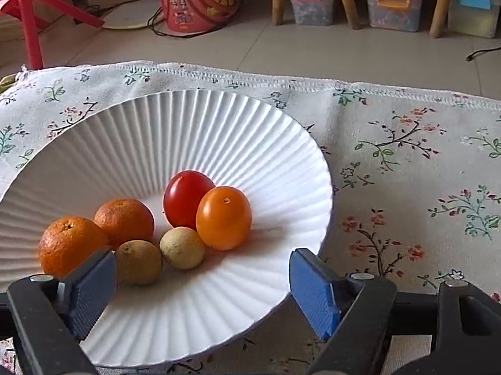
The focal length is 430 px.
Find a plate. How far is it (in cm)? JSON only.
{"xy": [123, 151], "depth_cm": 30.7}
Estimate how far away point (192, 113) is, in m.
0.309
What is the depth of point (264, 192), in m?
0.253
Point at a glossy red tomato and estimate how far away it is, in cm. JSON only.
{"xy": [187, 188], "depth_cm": 24.6}
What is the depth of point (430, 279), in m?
0.208
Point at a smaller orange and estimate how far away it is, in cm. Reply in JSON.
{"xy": [72, 237], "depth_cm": 21.4}
